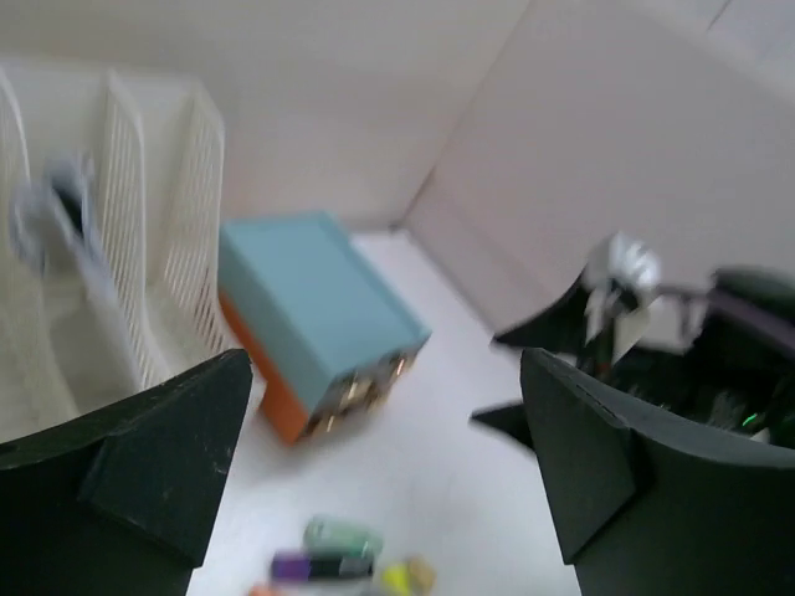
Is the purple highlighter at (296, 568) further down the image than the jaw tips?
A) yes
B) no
A) yes
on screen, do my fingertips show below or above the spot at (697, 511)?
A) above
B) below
A) above
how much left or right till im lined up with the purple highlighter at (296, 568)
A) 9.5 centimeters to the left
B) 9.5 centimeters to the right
A) 9.5 centimeters to the left
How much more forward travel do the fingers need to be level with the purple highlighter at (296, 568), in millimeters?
14 millimeters
